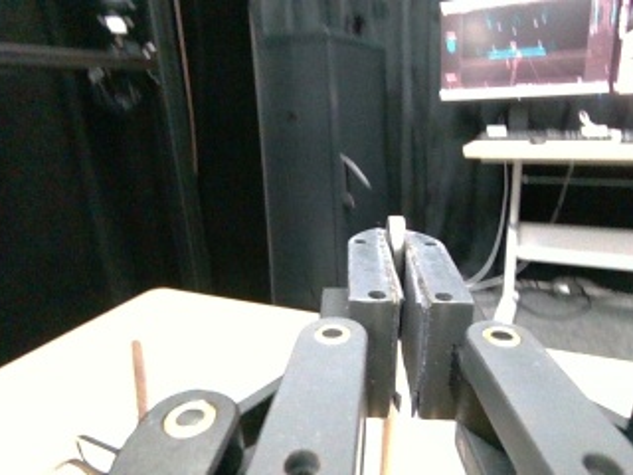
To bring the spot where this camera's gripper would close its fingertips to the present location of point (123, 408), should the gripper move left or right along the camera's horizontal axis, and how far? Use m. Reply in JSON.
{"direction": "left", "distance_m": 0.216}

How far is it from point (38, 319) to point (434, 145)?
166.1cm

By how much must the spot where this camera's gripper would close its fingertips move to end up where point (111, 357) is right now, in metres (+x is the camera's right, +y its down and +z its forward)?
(-0.271, 0.142, 0.444)

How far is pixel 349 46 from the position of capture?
1.60 meters

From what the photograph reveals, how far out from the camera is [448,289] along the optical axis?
0.253ft

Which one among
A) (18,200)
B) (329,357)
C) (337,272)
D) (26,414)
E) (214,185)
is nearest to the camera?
(329,357)

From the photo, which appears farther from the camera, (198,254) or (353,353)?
(198,254)

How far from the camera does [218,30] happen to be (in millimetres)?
1400

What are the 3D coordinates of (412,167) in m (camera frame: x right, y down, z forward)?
(0.473, -0.345, 2.079)

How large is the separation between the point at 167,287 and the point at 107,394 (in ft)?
4.05

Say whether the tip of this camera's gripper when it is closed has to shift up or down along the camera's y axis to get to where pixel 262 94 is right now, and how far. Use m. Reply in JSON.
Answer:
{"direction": "up", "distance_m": 0.476}

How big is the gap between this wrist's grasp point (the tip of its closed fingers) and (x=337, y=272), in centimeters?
158.9

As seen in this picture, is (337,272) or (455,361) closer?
(455,361)

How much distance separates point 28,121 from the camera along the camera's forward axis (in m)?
1.24

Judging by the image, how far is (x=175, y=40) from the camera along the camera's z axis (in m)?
1.44

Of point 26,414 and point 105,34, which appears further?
point 105,34

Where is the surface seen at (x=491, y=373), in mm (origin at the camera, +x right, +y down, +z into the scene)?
(25, 20, 60)

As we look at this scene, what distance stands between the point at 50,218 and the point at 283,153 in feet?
2.49

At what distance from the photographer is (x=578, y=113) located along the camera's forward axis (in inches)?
62.29

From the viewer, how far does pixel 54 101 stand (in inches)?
50.82

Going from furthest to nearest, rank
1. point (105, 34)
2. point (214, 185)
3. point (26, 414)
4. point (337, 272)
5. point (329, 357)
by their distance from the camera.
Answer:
point (337, 272) > point (214, 185) > point (105, 34) > point (26, 414) > point (329, 357)

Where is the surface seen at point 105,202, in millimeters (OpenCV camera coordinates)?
(-677, -112, 1454)

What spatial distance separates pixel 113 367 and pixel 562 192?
5.748ft

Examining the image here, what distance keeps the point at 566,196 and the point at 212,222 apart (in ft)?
4.71

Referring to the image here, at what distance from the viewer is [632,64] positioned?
1.35 meters

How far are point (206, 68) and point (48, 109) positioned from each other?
0.48 m

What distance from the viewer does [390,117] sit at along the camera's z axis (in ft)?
6.74
